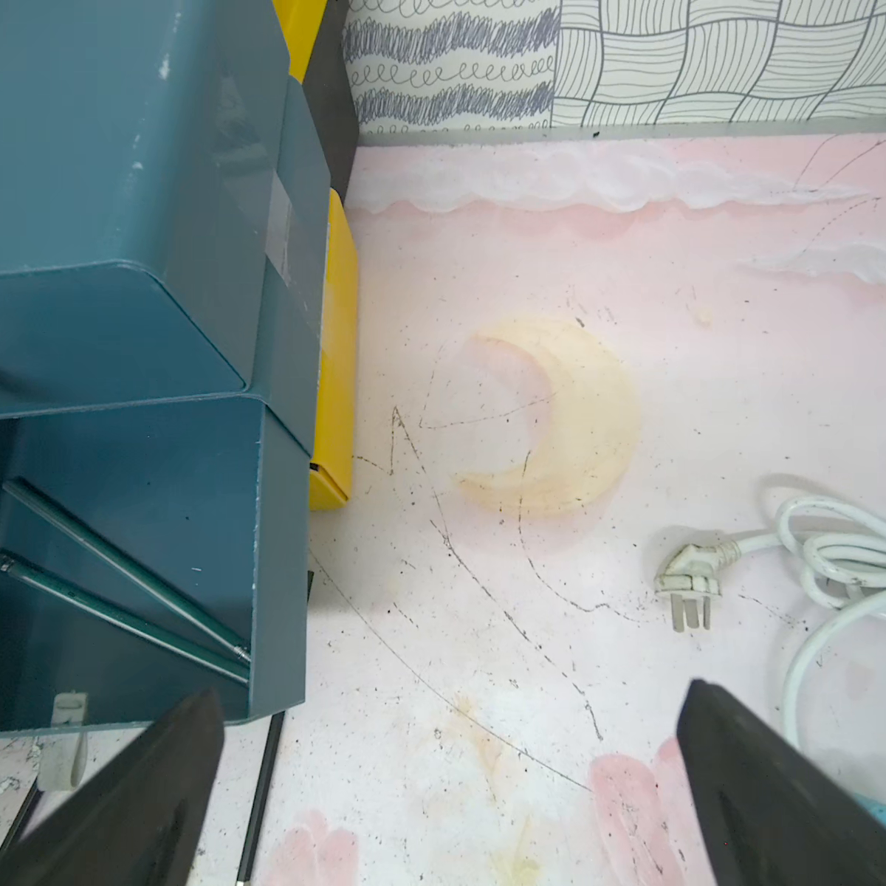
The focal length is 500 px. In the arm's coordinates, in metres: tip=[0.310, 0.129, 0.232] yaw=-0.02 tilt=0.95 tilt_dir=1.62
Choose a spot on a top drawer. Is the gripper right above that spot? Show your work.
Top drawer: pixel (11, 176)
Where the gripper would land: (482, 714)
Gap right in the image ≈ -0.142 m
Gap up in the image ≈ 0.141 m
Image right, in the arm's axes = (cos(yaw), sin(yaw)) = (cos(-0.02), sin(-0.02)) = (1.000, -0.020)
Image up, in the arm's axes = (-sin(yaw), cos(yaw)) = (0.020, 1.000)
Move = gap right · image right + gap up · image up = -0.142 · (1.000, -0.020) + 0.141 · (0.020, 1.000) = (-0.139, 0.144) m
Target = tip + move = (0.310, 0.129) + (-0.139, 0.144) = (0.171, 0.273) m
Distance to move = √((-0.139)² + 0.144²) = 0.200 m
Lined up (within 0.02 m)? 0.200 ≥ 0.02, so no
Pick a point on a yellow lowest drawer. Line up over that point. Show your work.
Yellow lowest drawer: pixel (331, 466)
Where the gripper would land: (482, 714)
Gap right in the image ≈ -0.087 m
Gap up in the image ≈ 0.123 m
Image right, in the arm's axes = (cos(yaw), sin(yaw)) = (cos(-0.02), sin(-0.02)) = (1.000, -0.020)
Image up, in the arm's axes = (-sin(yaw), cos(yaw)) = (0.020, 1.000)
Move = gap right · image right + gap up · image up = -0.087 · (1.000, -0.020) + 0.123 · (0.020, 1.000) = (-0.085, 0.125) m
Target = tip + move = (0.310, 0.129) + (-0.085, 0.125) = (0.225, 0.254) m
Distance to move = √((-0.085)² + 0.125²) = 0.151 m
Lined up already (within 0.02 m)? 0.151 ≥ 0.02, so no
